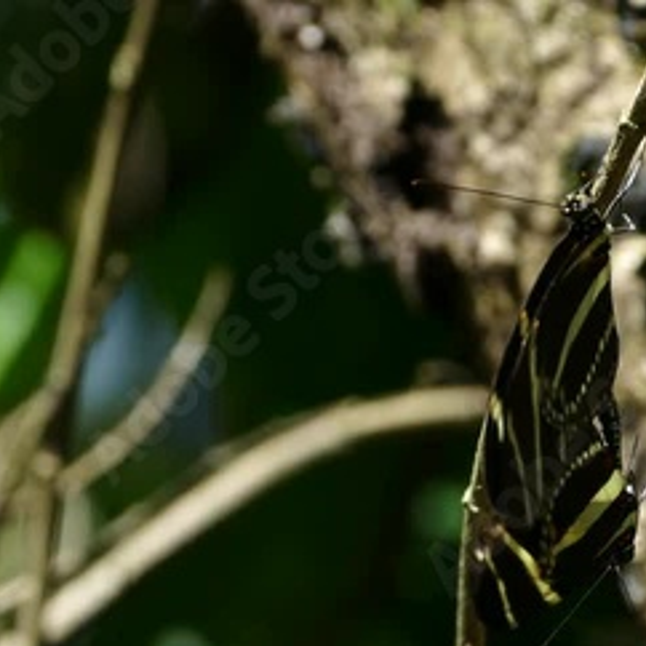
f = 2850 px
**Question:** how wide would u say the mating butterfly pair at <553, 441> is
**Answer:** 20 millimetres

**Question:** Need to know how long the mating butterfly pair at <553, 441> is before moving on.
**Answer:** 62 millimetres

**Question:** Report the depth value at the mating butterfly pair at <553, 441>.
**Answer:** 416 millimetres

